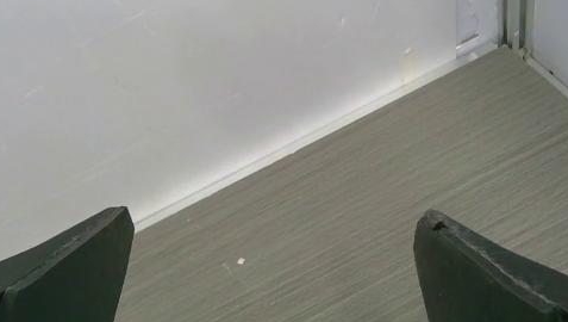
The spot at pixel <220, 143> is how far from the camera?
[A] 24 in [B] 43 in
[A]
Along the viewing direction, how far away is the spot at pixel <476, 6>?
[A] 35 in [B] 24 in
[B]
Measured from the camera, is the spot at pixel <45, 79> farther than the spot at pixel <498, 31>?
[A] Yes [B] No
[B]
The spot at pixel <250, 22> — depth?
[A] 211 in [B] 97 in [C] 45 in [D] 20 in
[D]
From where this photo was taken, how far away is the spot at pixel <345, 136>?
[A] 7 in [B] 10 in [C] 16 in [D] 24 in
[D]
